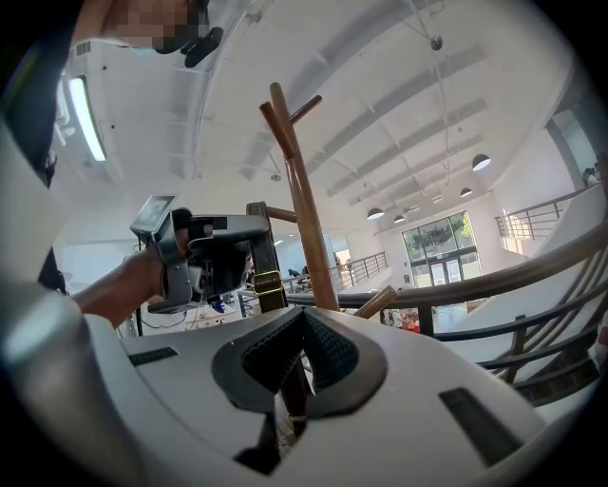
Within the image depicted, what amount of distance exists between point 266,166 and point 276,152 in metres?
0.453

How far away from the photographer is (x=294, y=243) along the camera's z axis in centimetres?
504.3

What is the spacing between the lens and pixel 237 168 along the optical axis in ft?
9.590

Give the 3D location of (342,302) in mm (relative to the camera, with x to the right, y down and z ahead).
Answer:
(223, 366, 800)

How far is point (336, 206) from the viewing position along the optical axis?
5273mm

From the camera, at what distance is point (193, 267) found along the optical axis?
0.146 metres

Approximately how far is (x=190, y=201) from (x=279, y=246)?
297.0 cm

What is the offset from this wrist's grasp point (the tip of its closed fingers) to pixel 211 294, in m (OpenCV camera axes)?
(-0.127, 0.023, 0.071)

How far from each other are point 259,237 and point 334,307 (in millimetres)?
140

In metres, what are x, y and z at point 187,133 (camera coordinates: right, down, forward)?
(-1.817, -1.669, 1.532)

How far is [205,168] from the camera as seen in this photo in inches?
97.29

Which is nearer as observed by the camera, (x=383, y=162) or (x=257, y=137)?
(x=257, y=137)

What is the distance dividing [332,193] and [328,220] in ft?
3.238

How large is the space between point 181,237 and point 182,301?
0.269 ft

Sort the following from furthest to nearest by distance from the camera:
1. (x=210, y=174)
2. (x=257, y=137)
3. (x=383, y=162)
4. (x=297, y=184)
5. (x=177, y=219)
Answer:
1. (x=383, y=162)
2. (x=210, y=174)
3. (x=257, y=137)
4. (x=297, y=184)
5. (x=177, y=219)

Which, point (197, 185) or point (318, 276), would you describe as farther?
point (197, 185)

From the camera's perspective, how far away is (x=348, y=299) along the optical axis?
773 mm

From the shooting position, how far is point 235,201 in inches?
123.00

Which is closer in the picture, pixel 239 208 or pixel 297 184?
pixel 297 184

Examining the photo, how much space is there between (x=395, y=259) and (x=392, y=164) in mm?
4597

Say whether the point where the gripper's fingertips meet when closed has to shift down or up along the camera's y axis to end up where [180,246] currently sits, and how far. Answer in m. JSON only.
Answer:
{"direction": "up", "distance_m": 0.046}

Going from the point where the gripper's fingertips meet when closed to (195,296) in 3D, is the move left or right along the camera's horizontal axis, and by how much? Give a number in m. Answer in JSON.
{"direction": "left", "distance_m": 0.125}

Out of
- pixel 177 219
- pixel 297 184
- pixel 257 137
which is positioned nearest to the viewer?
pixel 177 219

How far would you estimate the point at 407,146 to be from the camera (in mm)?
3006

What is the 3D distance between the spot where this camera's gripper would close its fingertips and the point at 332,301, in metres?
0.086

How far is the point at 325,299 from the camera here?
0.178 m

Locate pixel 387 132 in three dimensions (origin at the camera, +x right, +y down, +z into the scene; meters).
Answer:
(2.000, -2.647, 2.721)
